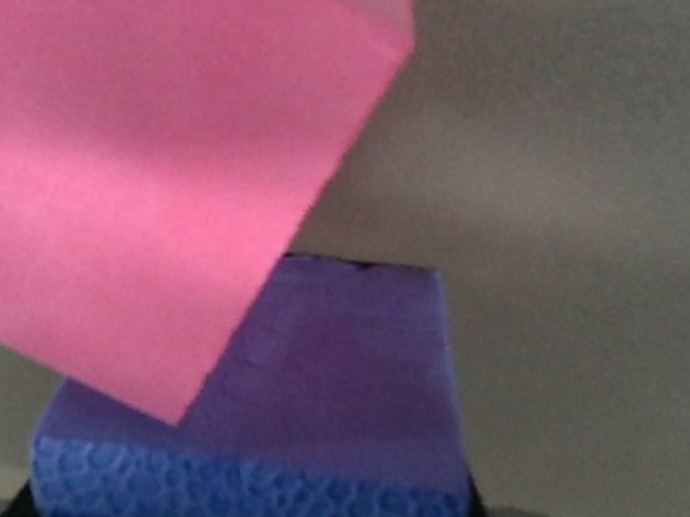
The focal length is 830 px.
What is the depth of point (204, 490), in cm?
11.3
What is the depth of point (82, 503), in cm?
11.5
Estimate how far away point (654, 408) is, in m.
0.170
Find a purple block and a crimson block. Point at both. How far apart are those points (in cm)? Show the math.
Purple block: pixel (307, 400), depth ≈ 12.3 cm
Crimson block: pixel (71, 97), depth ≈ 9.0 cm
Gap across the image ≈ 4.9 cm
Depth gap = 12.3 - 9.0 = 3.3 cm
Distance = √(gap across the image² + depth gap²) = √(4.9² + 3.3²) = 5.9 cm
